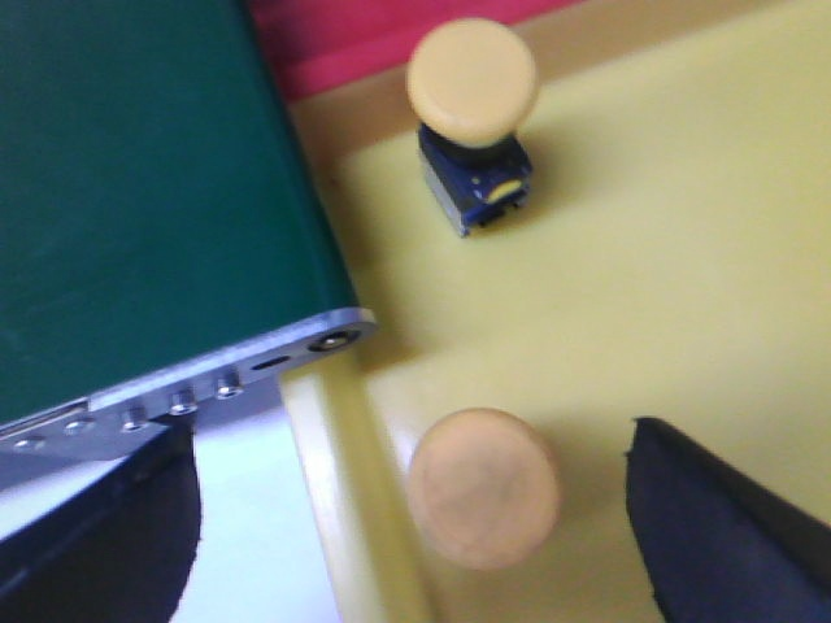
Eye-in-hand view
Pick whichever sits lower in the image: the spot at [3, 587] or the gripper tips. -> the spot at [3, 587]
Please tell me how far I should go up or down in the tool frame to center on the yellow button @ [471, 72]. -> up by 66 mm
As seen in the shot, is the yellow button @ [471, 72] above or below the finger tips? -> above
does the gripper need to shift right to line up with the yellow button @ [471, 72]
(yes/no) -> yes
